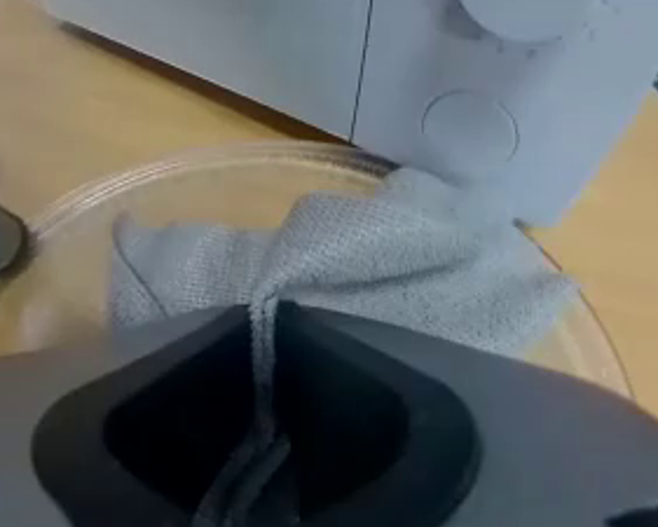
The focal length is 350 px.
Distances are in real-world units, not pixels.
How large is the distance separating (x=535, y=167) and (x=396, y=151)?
55 millimetres

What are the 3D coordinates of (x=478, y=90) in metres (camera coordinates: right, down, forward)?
(0.052, -0.053, 0.106)

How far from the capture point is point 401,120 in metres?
0.133

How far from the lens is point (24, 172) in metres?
0.159

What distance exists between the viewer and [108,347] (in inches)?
3.12

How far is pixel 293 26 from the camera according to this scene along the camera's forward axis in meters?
0.122

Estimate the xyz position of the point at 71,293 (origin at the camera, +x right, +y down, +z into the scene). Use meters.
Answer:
(-0.101, 0.019, 0.125)

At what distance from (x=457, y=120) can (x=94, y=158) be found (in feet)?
0.618

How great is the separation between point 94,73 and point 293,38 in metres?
0.194

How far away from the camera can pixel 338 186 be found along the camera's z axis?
162mm

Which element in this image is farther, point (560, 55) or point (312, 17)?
point (312, 17)

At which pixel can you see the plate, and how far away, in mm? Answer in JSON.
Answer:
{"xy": [78, 221], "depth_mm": 137}

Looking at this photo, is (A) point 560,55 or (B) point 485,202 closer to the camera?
(A) point 560,55

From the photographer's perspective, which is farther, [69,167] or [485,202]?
[69,167]

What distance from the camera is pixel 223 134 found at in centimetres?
18.4

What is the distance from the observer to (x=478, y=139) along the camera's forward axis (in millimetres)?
121

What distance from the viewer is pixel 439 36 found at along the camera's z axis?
0.319 feet

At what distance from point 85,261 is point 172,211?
0.044 meters
